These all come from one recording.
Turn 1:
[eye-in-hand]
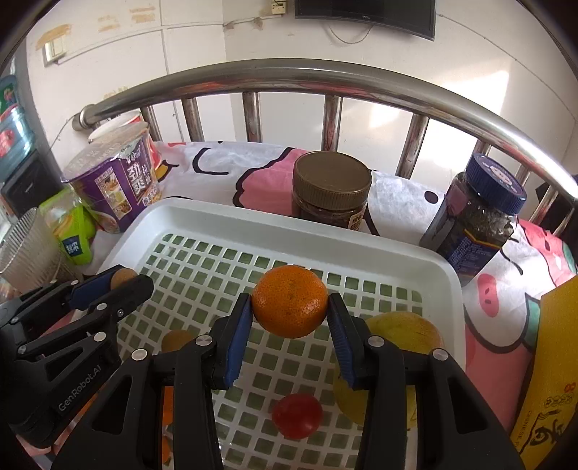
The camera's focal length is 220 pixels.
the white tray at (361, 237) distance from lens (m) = 0.173
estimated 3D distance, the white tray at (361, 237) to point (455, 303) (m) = 0.099
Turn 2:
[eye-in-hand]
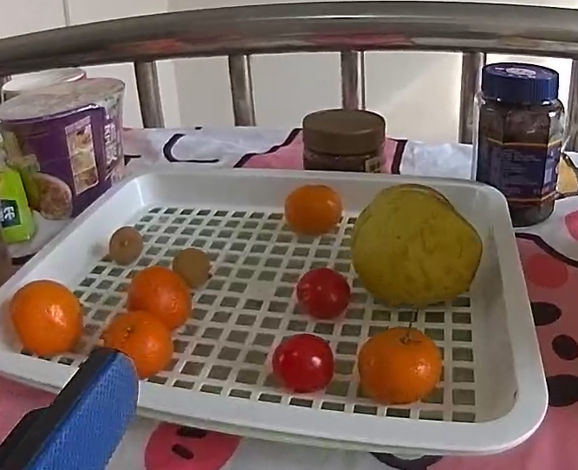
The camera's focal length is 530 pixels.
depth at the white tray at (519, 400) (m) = 0.204
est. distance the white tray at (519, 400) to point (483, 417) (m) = 0.028
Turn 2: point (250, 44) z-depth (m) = 0.606
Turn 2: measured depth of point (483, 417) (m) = 0.226
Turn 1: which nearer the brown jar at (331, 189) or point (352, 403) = point (352, 403)
